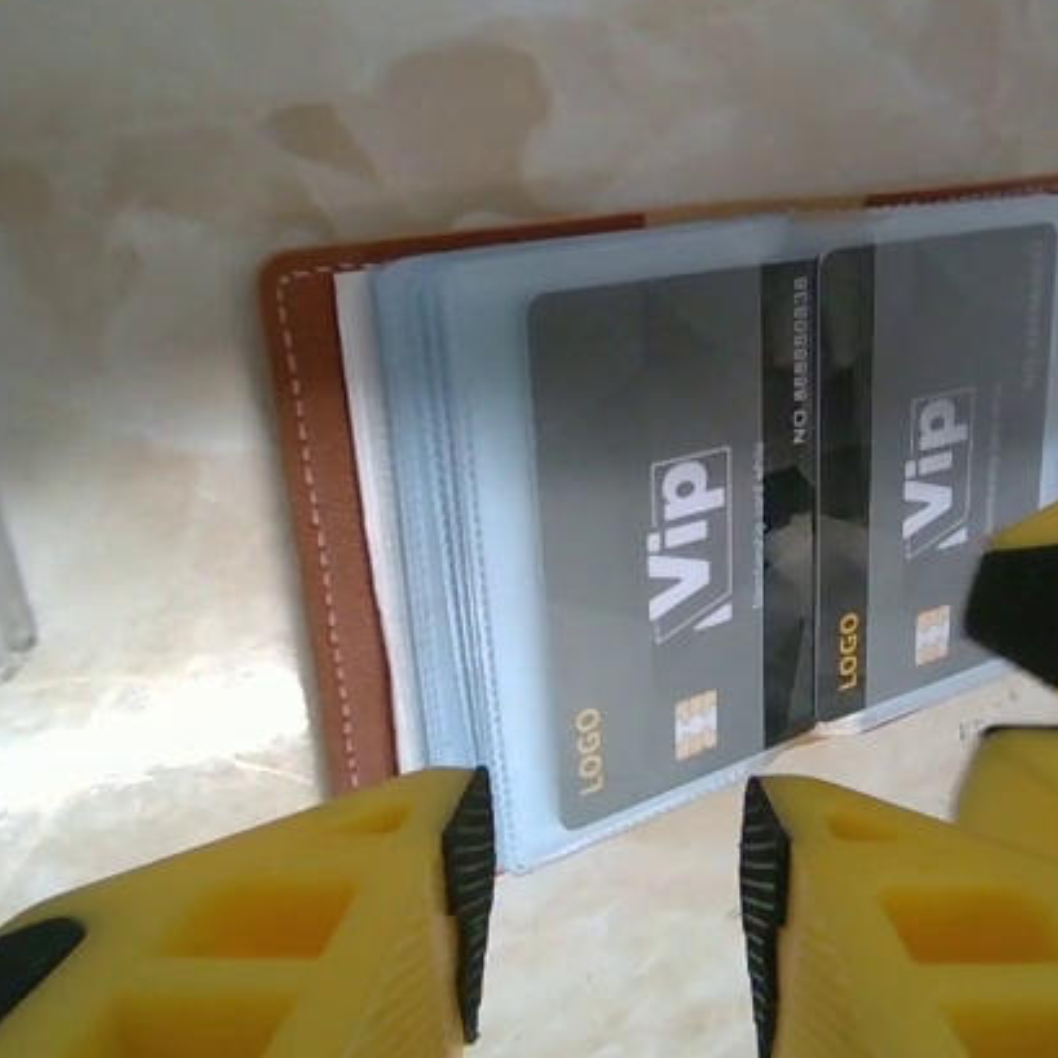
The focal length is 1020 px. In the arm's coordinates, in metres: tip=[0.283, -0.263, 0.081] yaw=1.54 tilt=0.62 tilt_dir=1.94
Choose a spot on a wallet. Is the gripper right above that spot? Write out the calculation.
Wallet: at (306, 521)
Where the gripper would land: (391, 619)
Error right in the picture ≈ -0.009 m
Error up in the picture ≈ 0.014 m
Picture right, in the arm's axes = (cos(yaw), sin(yaw)) = (cos(1.54), sin(1.54)) = (0.031, 1.000)
Picture up, in the arm's axes = (-sin(yaw), cos(yaw)) = (-1.000, 0.031)
Move = error right × picture right + error up × picture up = -0.009 × (0.031, 1.000) + 0.014 × (-1.000, 0.031) = (-0.014, -0.009) m
Target = tip + move = (0.283, -0.263) + (-0.014, -0.009) = (0.269, -0.272) m
Distance to move = √((-0.014)² + (-0.009)²) = 0.017 m
Lined up (within 0.02 m)? 0.017 < 0.02, so yes
